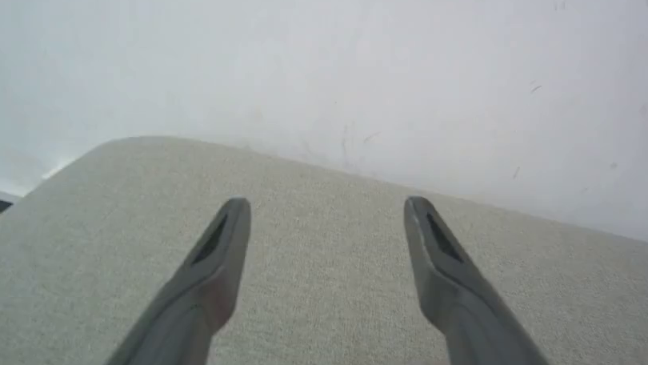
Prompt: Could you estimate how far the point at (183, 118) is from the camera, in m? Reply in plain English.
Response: Relative to the camera, the point at (183, 118) sits at a depth of 0.651 m.

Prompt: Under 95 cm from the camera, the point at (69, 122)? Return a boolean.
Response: True

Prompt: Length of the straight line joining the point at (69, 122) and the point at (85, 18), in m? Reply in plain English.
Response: A straight line from the point at (69, 122) to the point at (85, 18) would be 0.207 m long.

